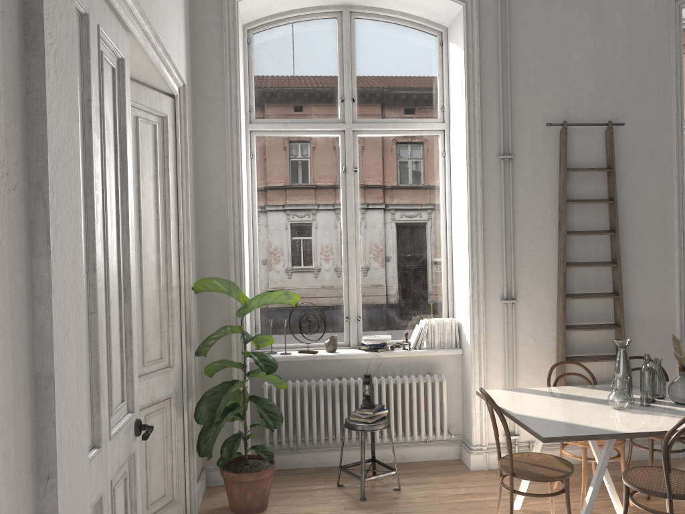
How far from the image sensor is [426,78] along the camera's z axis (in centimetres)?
525

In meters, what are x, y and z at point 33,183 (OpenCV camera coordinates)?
(-0.83, -0.21, 1.60)

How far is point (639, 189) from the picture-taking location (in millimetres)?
4911

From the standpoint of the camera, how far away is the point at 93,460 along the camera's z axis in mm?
2118

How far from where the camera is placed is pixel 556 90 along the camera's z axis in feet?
15.9

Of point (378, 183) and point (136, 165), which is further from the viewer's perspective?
point (378, 183)

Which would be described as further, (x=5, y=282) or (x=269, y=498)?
(x=269, y=498)

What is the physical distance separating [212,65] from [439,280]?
261cm

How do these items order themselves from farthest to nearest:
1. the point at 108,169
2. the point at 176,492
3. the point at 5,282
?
the point at 176,492 → the point at 108,169 → the point at 5,282

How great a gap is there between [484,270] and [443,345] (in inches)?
29.4

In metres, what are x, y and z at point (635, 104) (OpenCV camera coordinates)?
(2.42, -1.30, 4.90)

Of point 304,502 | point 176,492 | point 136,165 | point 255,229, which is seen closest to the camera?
point 136,165

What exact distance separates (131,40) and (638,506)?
3624mm

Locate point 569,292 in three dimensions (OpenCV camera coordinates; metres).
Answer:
(1.86, 0.25, 4.86)

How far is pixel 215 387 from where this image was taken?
4.01 m

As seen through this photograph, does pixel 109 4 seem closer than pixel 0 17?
No

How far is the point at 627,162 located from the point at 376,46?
7.66 ft

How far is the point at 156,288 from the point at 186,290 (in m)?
0.30

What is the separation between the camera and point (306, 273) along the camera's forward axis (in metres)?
5.17

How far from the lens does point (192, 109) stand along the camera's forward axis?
456 centimetres

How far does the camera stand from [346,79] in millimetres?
5135

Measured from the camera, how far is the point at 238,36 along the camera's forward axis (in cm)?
459

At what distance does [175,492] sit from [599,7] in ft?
16.0
